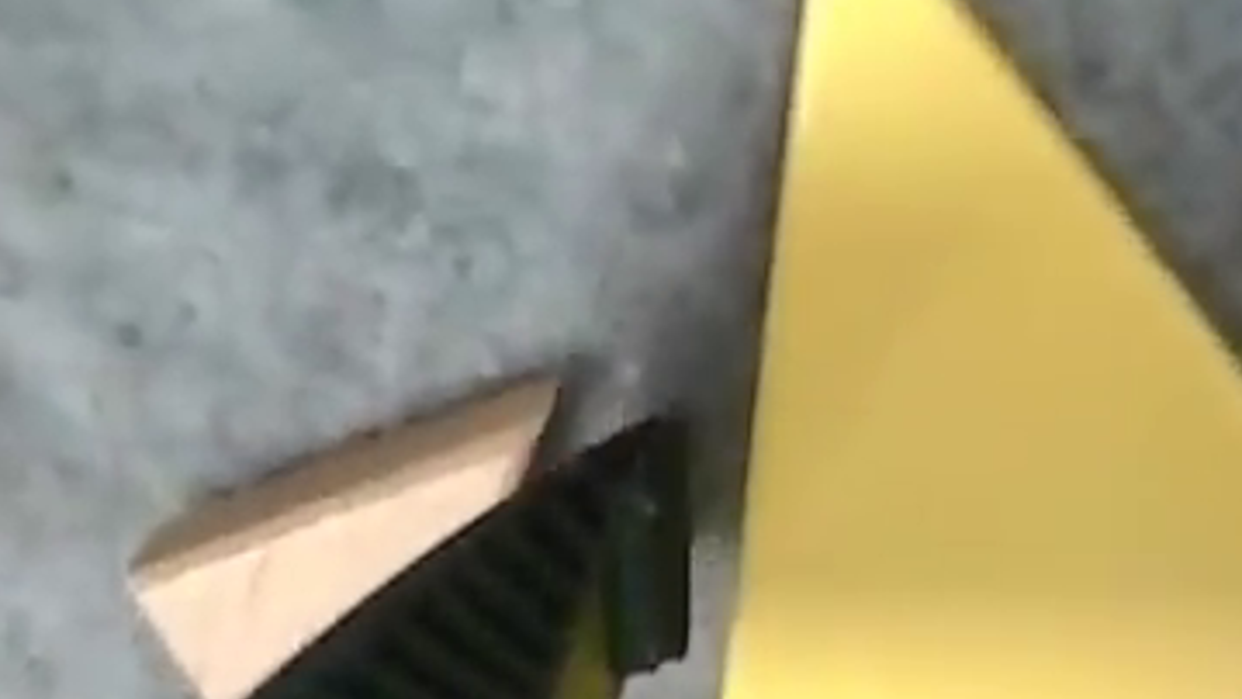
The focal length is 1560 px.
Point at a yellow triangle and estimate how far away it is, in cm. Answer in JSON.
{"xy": [1043, 551], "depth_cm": 11.4}
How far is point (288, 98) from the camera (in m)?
0.107
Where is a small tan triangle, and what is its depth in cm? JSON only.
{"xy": [250, 576], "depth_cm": 11.6}
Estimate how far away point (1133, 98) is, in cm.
10.6
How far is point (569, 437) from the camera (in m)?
0.118
